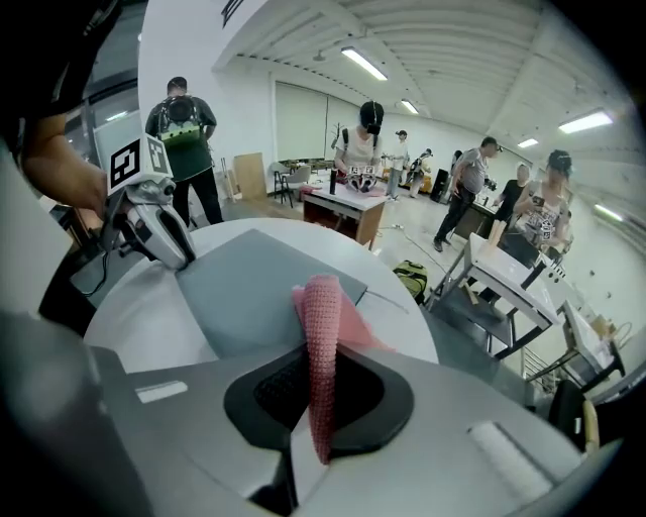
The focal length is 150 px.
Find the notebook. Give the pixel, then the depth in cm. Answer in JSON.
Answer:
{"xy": [247, 288], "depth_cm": 16.2}

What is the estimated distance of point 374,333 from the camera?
13.8 centimetres

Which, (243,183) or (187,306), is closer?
(187,306)

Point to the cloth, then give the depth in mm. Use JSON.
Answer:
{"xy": [321, 323], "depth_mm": 85}

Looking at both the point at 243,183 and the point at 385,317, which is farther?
the point at 243,183

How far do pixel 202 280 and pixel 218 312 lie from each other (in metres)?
0.063

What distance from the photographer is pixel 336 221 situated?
4.811 ft

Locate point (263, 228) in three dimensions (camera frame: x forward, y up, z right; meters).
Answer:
(0.294, 0.069, -0.118)

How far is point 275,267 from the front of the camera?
0.626ft

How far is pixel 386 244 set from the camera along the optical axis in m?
2.055

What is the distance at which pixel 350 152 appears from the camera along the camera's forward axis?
1.140 meters

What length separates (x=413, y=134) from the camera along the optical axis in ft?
13.233

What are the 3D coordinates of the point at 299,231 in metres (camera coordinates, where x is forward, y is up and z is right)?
(0.286, 0.059, -0.044)

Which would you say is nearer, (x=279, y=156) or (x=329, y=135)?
(x=279, y=156)

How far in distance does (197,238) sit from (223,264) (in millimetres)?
151

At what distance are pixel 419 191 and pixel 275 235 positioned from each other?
6287 millimetres

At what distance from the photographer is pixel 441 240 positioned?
2.103 metres

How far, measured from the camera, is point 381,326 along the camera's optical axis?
0.468 feet

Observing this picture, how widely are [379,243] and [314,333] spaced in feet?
7.065
